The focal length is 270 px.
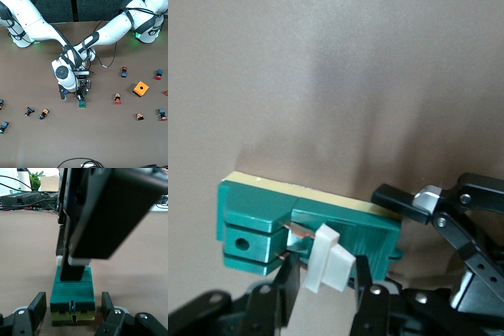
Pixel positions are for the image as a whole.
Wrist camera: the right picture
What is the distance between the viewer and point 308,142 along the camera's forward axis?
179mm

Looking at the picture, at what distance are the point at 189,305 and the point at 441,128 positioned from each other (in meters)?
0.158

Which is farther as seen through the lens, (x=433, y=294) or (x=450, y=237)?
(x=450, y=237)

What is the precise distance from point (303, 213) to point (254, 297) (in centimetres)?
5.8

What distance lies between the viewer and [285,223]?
6.30 inches

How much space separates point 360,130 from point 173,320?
5.14 inches

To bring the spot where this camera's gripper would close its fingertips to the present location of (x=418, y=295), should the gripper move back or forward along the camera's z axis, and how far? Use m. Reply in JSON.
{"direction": "back", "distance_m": 0.054}

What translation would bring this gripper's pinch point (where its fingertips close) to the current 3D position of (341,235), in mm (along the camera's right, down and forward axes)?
(7, -20, 1)

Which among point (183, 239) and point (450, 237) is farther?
point (183, 239)

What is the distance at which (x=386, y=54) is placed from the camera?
0.156 m

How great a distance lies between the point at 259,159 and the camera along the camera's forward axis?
0.187 m

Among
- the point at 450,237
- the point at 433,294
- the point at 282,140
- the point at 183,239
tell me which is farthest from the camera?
the point at 183,239

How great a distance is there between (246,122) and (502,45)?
160mm

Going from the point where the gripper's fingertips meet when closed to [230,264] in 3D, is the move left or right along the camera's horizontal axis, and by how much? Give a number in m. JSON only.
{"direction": "left", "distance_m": 0.059}

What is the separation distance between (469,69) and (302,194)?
0.417ft

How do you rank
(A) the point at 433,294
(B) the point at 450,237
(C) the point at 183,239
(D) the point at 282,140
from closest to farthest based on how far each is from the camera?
(A) the point at 433,294, (B) the point at 450,237, (D) the point at 282,140, (C) the point at 183,239

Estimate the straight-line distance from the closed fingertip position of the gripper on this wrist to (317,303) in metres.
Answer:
0.078

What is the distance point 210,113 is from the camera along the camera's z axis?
0.181 metres

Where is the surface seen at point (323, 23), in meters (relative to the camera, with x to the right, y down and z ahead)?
(-0.007, -0.083, 0.155)

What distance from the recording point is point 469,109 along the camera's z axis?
160 millimetres

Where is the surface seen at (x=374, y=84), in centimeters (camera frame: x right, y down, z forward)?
(2.3, -5.0, 16.2)

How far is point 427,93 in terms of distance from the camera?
16.0 centimetres

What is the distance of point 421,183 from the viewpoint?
0.178 metres

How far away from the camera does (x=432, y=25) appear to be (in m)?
0.149

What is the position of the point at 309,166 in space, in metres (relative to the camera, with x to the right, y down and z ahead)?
(-0.018, -0.001, 0.184)

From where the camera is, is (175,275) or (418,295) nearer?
(418,295)

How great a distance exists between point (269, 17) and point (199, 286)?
0.705 feet
